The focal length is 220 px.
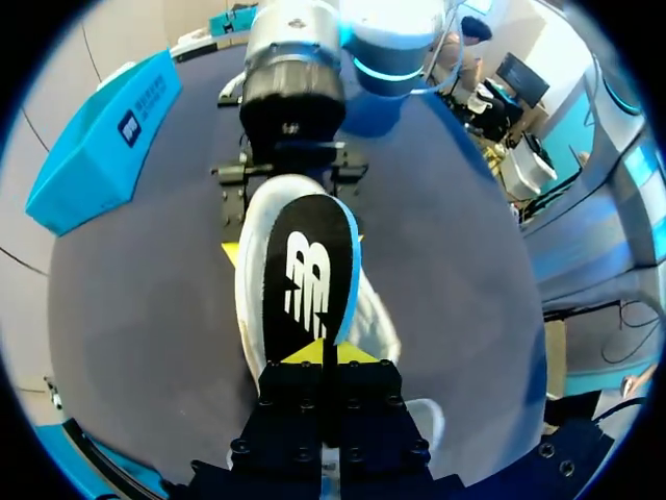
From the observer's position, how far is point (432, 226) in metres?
0.263

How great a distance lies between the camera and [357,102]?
1.110 ft

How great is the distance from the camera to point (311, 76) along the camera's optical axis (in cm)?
9.6

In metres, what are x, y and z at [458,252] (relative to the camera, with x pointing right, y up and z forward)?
(0.167, 0.003, 0.256)

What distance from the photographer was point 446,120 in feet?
1.189

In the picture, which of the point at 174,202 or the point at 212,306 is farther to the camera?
the point at 174,202

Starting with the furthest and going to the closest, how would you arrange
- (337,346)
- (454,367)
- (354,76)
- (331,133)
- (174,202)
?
(354,76) > (174,202) > (454,367) > (331,133) > (337,346)

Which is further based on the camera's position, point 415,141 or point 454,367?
point 415,141

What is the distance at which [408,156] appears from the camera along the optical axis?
30.1cm

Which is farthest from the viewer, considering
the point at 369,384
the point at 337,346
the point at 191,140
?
the point at 191,140

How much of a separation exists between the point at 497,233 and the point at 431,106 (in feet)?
1.034

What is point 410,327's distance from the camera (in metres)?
0.218

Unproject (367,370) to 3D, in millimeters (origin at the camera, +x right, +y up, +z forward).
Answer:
(16, -49, 84)

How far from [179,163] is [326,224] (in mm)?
299

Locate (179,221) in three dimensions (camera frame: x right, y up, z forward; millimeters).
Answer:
(-193, 43, 229)

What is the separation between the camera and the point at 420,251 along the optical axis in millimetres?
249

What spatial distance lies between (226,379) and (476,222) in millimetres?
381

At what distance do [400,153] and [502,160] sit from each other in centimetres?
215.3

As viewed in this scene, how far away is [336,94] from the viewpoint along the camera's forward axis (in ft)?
0.337

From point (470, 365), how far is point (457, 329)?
54 millimetres

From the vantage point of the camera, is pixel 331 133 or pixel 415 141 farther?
pixel 415 141

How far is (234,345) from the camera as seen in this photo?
7.62 inches

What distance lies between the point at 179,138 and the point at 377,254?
37.8cm
